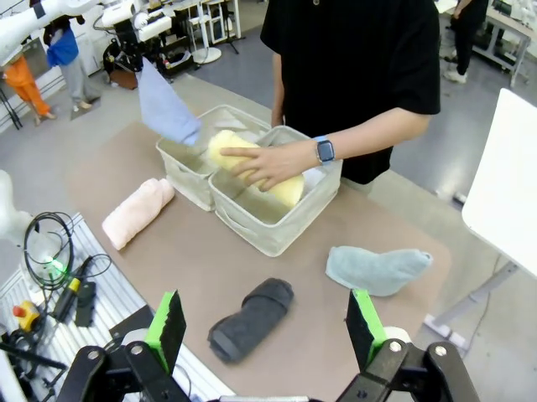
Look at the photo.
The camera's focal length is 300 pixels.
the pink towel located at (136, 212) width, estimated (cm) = 9.4
